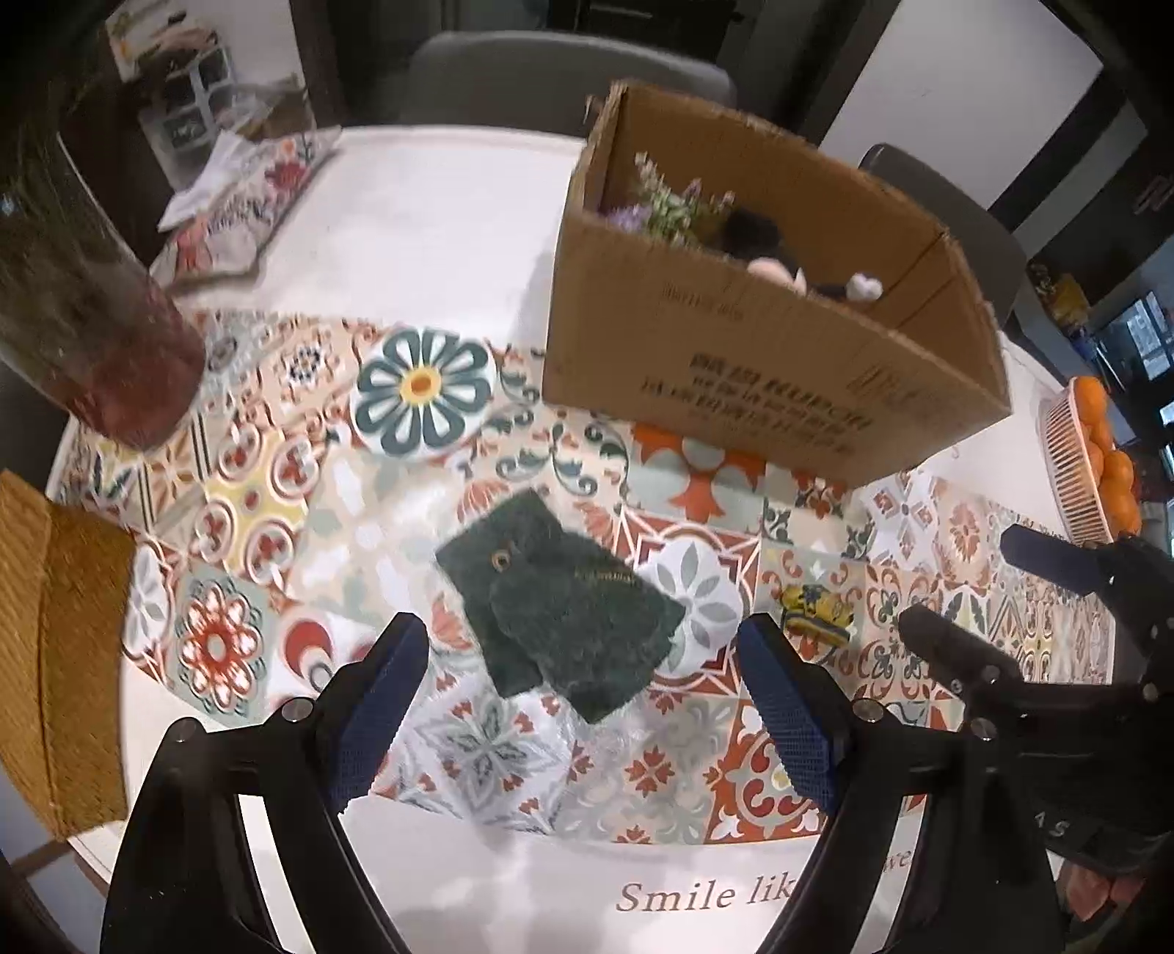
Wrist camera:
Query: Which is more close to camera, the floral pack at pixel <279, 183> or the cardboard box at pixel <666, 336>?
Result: The cardboard box.
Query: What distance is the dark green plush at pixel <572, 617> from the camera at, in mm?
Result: Its depth is about 198 mm.
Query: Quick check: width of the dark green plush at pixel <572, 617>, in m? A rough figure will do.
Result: Close to 0.09 m.
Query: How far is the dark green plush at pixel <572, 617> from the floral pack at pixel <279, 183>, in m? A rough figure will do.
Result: approx 0.45 m
